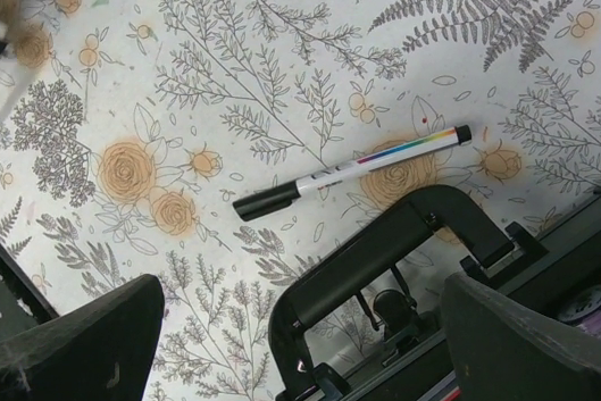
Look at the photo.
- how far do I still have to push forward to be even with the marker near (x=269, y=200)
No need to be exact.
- 11 centimetres
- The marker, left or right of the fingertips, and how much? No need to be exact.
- Left: 2 centimetres
